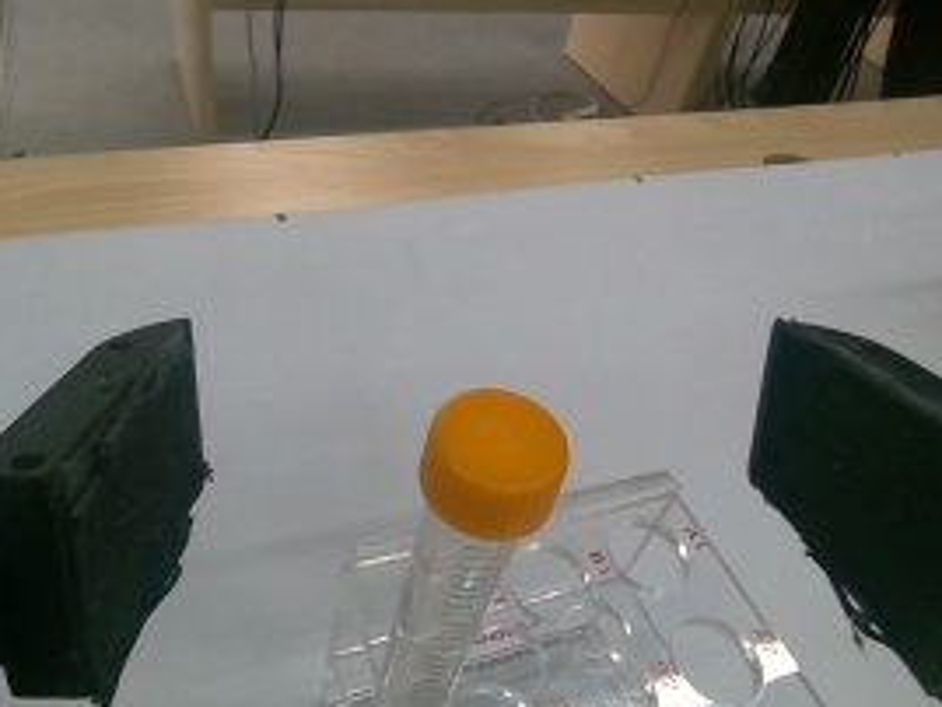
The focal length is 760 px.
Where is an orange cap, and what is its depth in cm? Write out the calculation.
Pixel: (495, 463)
Endpoints: (470, 534), (515, 398)
Apparent span = √((515 − 470)² + (534 − 398)²) = 143 px
Actual span ≈ 2.1 cm
Distance = focal length × actual span / apparent span = 760 × 2.1 / 143 = 11.2 cm
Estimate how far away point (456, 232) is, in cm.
35.9
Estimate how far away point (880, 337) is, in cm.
34.1
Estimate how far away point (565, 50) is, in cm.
234.2
